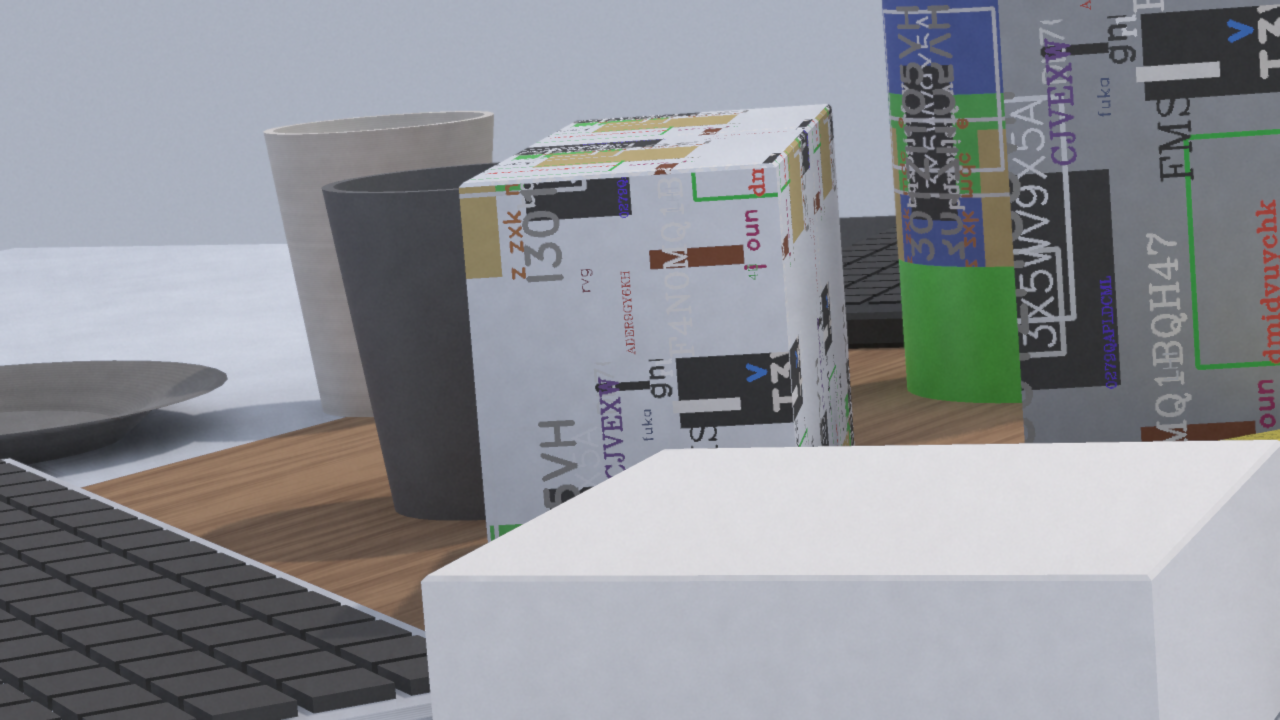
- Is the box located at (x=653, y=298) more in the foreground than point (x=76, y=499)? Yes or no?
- yes
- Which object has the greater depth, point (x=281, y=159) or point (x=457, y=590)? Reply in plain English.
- Of point (x=281, y=159) and point (x=457, y=590), the more distant from the viewpoint is point (x=281, y=159).
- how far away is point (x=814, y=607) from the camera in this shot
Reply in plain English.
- Relative to the camera, point (x=814, y=607) sits at a depth of 0.543 metres.
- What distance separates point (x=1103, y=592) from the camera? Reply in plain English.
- From where the picture was taken, point (x=1103, y=592) is about 0.526 metres away.
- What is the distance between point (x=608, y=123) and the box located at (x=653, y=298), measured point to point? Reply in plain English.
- Point (x=608, y=123) and the box located at (x=653, y=298) are 0.152 metres apart.
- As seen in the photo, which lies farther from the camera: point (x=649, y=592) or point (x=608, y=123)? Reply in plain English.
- Between point (x=649, y=592) and point (x=608, y=123), the greater distance from the camera belongs to point (x=608, y=123).
